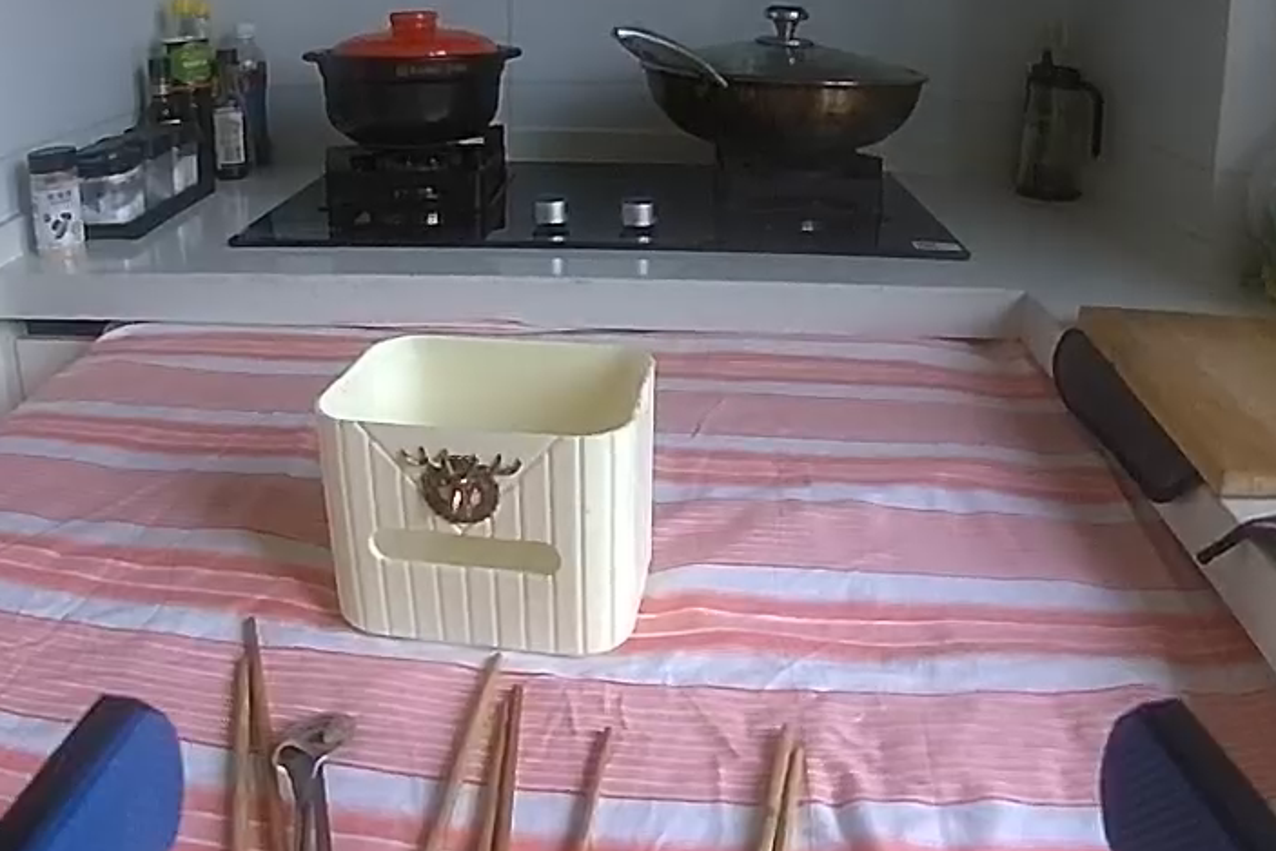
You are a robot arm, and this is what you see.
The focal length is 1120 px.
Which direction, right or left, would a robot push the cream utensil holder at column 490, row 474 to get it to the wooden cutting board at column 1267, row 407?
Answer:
right
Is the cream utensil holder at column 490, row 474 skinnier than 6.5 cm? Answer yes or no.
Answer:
no
